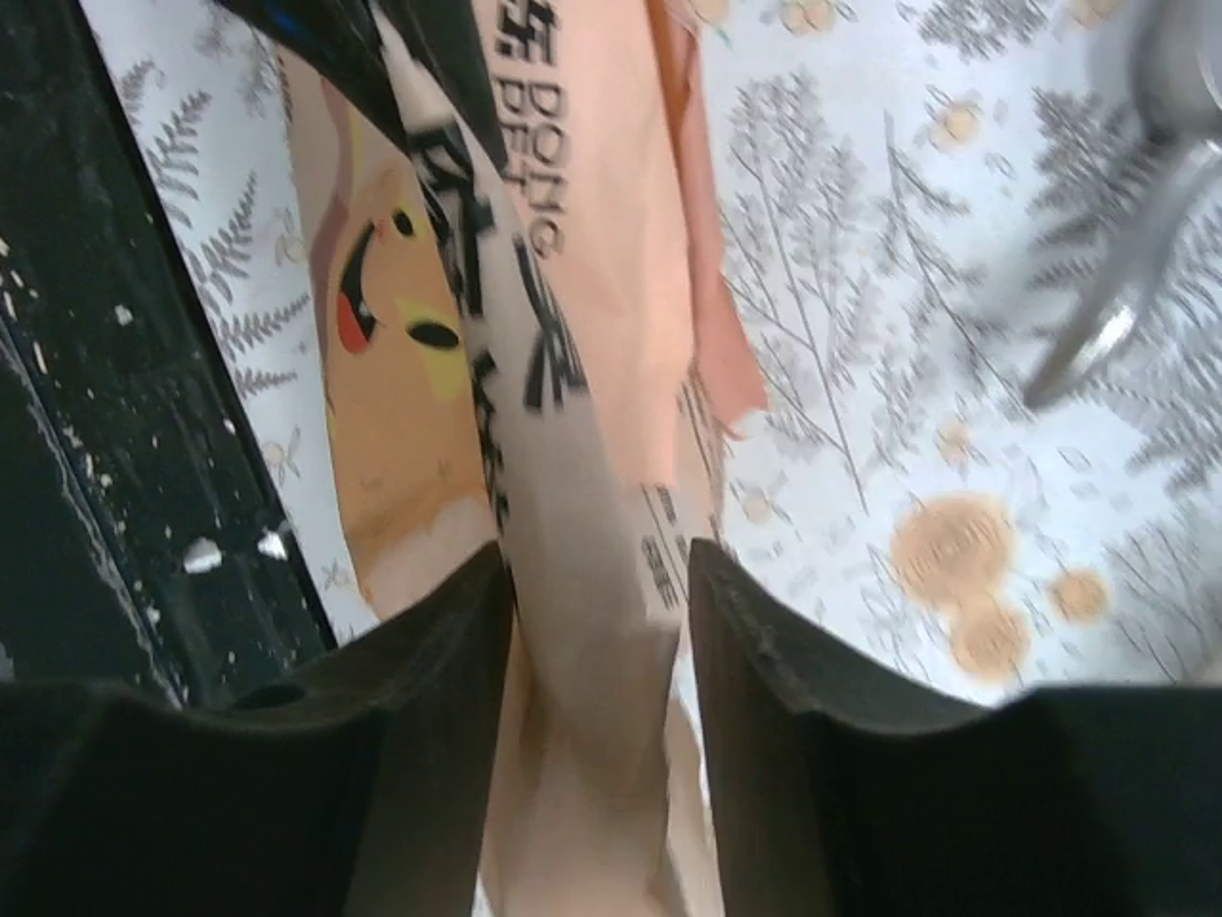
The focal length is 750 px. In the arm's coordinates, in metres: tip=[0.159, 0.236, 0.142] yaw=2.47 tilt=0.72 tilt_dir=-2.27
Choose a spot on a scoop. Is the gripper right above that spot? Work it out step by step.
Scoop: pixel (1177, 56)
Spot straight below the gripper: (604, 563)
Offset right in the picture ≈ 0.176 m
Offset up in the picture ≈ 0.131 m
Picture right, in the arm's axes = (cos(yaw), sin(yaw)) = (cos(2.47), sin(2.47)) = (-0.783, 0.622)
Picture up, in the arm's axes = (-sin(yaw), cos(yaw)) = (-0.622, -0.783)
Move = offset right × picture right + offset up × picture up = 0.176 × (-0.783, 0.622) + 0.131 × (-0.622, -0.783) = (-0.219, 0.007) m
New position = tip + move = (0.159, 0.236) + (-0.219, 0.007) = (-0.060, 0.243) m
Length of the move = √((-0.219)² + 0.007²) = 0.219 m
Lined up (within 0.02 m)? 0.219 ≥ 0.02, so no
